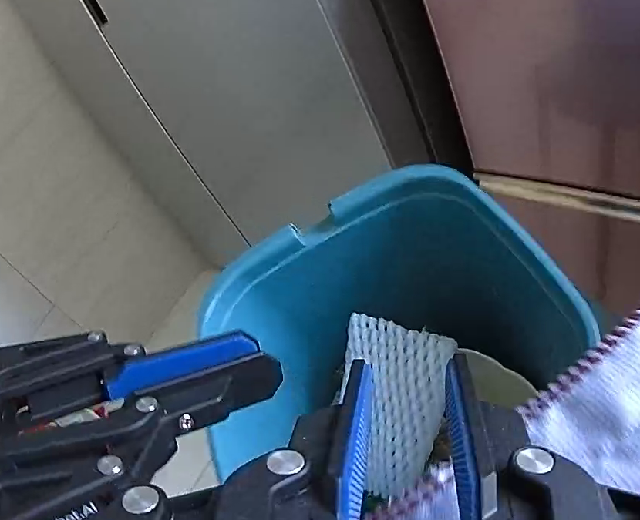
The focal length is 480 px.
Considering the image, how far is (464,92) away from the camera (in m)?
0.51

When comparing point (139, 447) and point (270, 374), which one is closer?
point (139, 447)

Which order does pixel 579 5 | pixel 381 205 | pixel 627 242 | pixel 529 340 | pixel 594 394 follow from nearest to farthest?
pixel 594 394
pixel 529 340
pixel 381 205
pixel 579 5
pixel 627 242

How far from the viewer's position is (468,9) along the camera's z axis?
0.41 m

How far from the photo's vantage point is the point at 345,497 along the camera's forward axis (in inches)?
2.95

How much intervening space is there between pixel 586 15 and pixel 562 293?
1.008 ft

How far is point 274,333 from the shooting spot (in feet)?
1.05

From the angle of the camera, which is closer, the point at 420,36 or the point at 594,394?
the point at 594,394

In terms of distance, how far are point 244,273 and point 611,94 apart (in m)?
0.38

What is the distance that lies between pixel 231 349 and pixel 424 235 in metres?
0.17

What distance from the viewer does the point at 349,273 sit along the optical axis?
0.32 m

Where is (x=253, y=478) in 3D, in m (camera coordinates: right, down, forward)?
(-0.013, 0.039, 0.078)

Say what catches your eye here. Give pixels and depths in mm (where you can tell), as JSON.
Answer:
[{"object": "foam net", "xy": [405, 417]}, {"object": "bin", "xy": [287, 294], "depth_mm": 316}]

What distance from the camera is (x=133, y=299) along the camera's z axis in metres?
1.42

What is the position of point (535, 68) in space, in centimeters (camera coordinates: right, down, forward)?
(21.4, -19.9, 41.7)

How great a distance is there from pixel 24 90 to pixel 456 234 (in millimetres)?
1202

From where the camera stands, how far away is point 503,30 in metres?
0.41

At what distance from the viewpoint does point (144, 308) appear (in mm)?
1444
